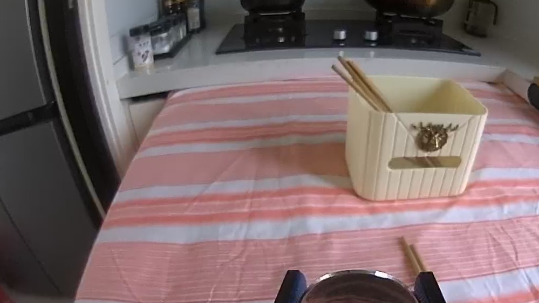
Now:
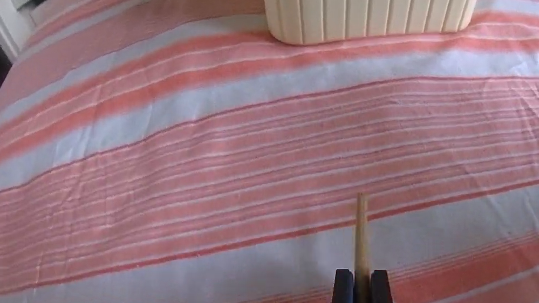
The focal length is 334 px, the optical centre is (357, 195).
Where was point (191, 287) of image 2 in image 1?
out of view
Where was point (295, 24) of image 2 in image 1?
[371, 190]
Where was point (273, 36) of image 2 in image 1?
[356, 193]
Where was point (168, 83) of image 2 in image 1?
[299, 210]
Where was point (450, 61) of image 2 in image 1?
[452, 213]
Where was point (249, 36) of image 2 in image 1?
[343, 191]
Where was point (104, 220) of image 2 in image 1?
[268, 274]
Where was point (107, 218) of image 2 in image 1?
[270, 273]
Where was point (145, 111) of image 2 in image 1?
[287, 223]
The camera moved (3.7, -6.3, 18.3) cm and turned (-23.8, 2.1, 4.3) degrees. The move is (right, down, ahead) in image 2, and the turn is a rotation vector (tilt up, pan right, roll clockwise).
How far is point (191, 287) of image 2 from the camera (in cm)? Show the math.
In image 1: out of view, so can't triangulate
Estimated depth ≈ 13.5 cm
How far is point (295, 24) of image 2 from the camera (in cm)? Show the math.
In image 1: (371, 190)
Lens distortion: too large to triangulate
Estimated depth ≈ 19.6 cm
